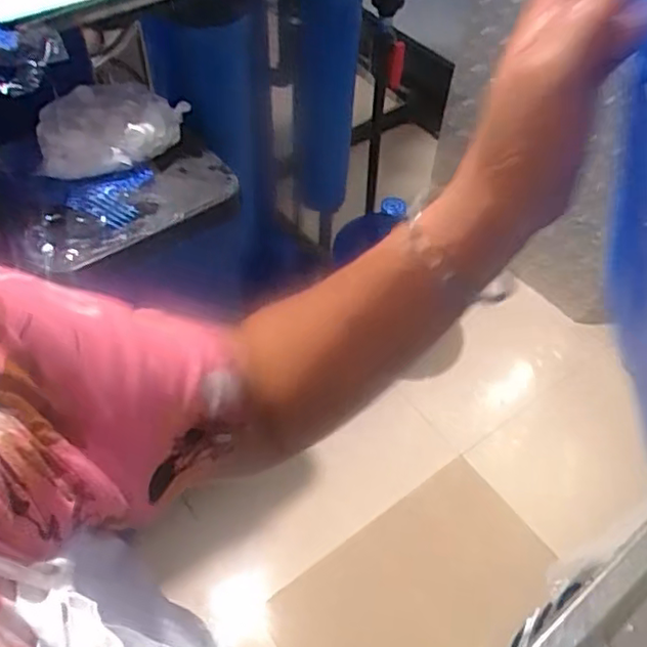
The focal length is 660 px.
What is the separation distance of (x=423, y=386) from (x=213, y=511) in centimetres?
140.3

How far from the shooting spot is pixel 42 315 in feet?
0.87

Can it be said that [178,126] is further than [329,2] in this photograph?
No

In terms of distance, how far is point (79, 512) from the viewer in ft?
0.83

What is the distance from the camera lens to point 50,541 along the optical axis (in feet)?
0.79

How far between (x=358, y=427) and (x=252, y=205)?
0.55m

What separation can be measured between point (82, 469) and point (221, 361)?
0.11 metres

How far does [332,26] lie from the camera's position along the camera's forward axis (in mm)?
1266

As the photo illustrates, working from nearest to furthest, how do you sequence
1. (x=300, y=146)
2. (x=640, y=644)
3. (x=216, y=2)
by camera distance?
(x=640, y=644)
(x=216, y=2)
(x=300, y=146)

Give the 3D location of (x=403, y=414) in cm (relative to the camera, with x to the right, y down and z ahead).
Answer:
(18.9, 21.3, 154.2)

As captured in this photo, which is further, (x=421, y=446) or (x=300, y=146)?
(x=300, y=146)

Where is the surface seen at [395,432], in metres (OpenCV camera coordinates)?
(0.166, 0.251, 1.511)

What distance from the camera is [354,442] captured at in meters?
1.50

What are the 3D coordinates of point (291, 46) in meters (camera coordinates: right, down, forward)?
(-0.072, -0.620, 1.469)

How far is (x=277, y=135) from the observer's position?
5.941 ft

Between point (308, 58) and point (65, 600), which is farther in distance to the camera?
point (308, 58)

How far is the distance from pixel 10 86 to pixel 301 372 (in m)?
0.67

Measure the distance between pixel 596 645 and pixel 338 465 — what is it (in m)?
0.99

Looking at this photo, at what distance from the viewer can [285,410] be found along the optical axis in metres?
0.38

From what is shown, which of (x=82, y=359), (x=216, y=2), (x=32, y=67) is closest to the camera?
(x=82, y=359)

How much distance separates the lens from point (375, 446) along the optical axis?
1500 millimetres

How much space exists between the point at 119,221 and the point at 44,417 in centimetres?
77.8

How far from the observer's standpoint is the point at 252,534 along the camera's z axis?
1500 millimetres
